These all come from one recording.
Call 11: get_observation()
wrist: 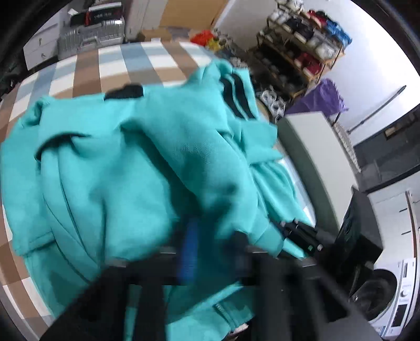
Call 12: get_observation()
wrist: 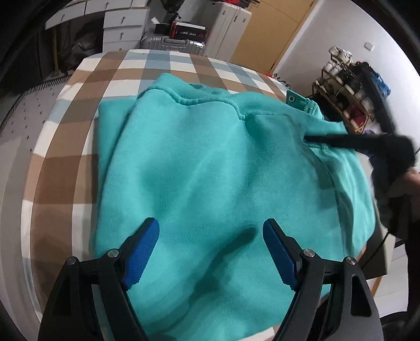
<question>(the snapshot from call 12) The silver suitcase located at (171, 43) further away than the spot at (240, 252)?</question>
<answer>Yes</answer>
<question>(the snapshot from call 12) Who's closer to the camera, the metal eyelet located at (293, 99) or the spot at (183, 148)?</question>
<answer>Of the metal eyelet located at (293, 99) and the spot at (183, 148), nearest the camera position is the spot at (183, 148).</answer>
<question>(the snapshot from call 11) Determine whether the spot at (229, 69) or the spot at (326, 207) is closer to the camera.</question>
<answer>For the spot at (229, 69) versus the spot at (326, 207), closer to the camera is the spot at (229, 69).</answer>
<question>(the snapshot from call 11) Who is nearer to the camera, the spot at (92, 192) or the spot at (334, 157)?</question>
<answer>In the comparison between the spot at (92, 192) and the spot at (334, 157), the closer to the camera is the spot at (92, 192).</answer>
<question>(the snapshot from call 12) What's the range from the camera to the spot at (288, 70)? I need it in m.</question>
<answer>As far as I can tell, the spot at (288, 70) is 1.696 m from the camera.</answer>
